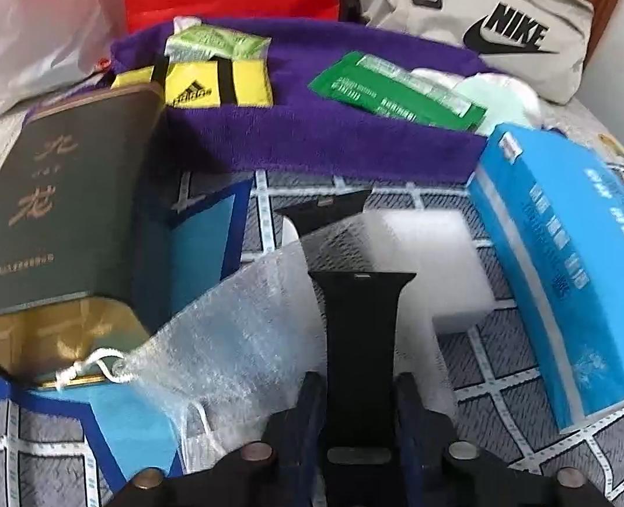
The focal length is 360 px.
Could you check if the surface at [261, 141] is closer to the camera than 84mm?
No
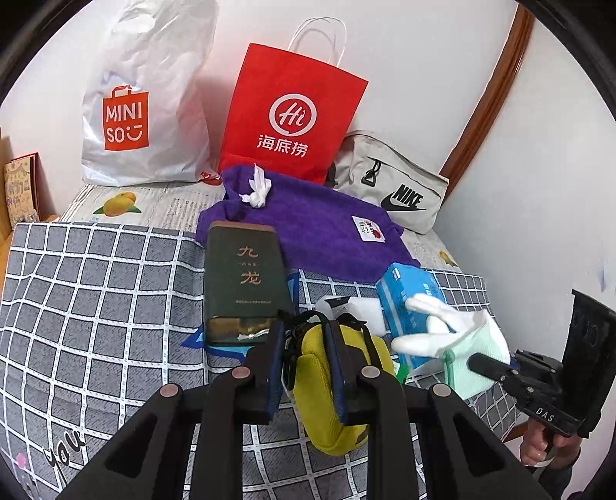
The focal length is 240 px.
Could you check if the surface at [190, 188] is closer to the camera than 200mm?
No
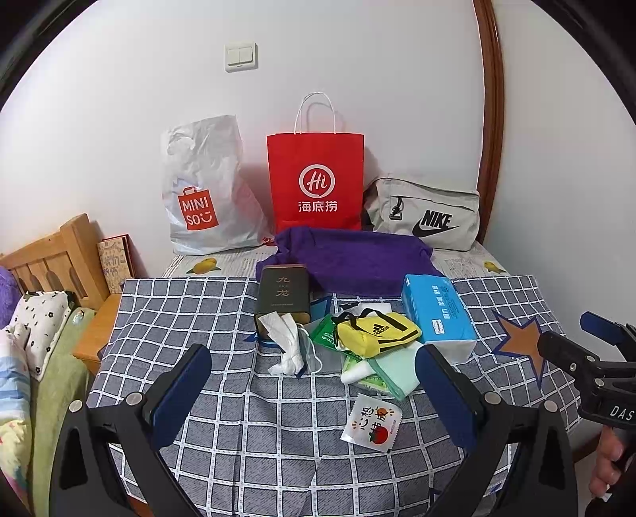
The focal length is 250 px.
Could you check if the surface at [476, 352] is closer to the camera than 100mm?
No
